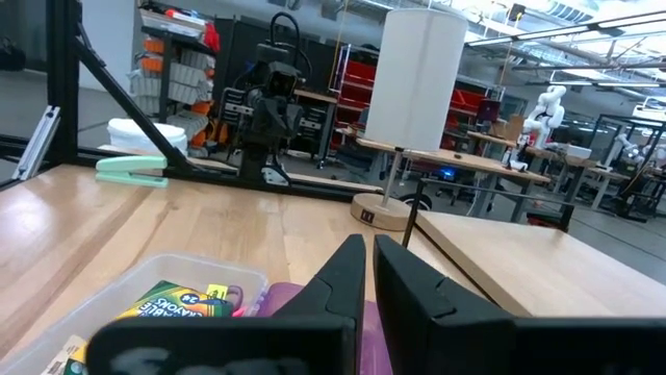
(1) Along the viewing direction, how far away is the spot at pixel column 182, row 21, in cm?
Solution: roughly 233.2 cm
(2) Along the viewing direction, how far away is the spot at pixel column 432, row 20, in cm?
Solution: roughly 57.6 cm
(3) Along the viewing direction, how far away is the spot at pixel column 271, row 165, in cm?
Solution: roughly 76.1 cm
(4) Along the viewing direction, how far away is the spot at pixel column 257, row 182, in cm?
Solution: roughly 74.4 cm
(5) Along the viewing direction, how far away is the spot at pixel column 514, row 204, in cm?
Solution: roughly 368.8 cm
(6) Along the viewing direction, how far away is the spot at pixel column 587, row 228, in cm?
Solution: roughly 396.3 cm
